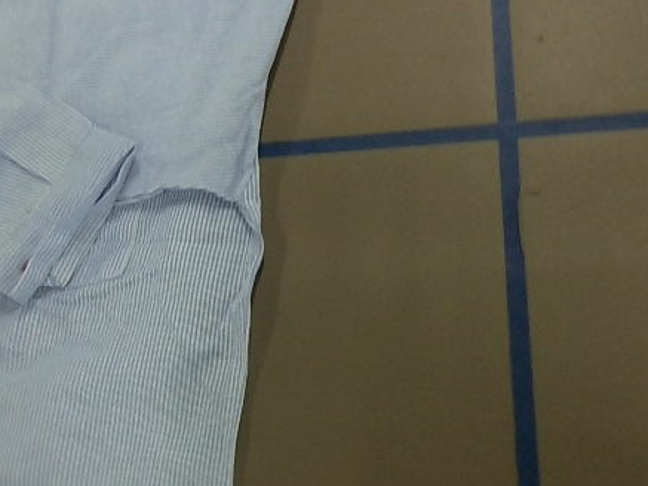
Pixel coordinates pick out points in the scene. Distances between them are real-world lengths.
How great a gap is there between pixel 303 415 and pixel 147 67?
243mm

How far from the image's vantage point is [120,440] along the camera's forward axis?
356mm

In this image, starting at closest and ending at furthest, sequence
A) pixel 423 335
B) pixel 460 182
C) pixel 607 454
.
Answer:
pixel 607 454 < pixel 423 335 < pixel 460 182

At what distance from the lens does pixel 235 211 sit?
388 mm

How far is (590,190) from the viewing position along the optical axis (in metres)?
0.35

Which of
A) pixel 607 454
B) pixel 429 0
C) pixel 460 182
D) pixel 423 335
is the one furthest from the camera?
pixel 429 0

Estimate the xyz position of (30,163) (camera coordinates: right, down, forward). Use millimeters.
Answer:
(-185, -50, 428)

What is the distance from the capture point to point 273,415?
346mm

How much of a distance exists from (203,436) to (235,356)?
1.71 inches

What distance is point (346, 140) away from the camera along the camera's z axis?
0.39 meters

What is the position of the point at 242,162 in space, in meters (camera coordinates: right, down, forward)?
(-0.047, -0.046, 0.391)

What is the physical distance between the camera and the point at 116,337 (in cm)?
37.6

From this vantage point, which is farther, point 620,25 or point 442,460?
point 620,25

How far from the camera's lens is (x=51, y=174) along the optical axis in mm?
419

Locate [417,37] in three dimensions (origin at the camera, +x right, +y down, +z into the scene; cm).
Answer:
(5.5, -12.1, 40.6)

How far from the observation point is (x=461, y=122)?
38.1cm

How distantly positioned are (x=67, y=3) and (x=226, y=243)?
0.23m

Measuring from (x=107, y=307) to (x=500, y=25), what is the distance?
0.906ft

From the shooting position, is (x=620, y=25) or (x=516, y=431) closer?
(x=516, y=431)

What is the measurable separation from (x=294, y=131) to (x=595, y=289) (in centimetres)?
18.5

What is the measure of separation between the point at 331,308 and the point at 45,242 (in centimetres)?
17.2

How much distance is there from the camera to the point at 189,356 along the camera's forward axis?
361mm

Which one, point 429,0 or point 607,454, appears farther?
point 429,0
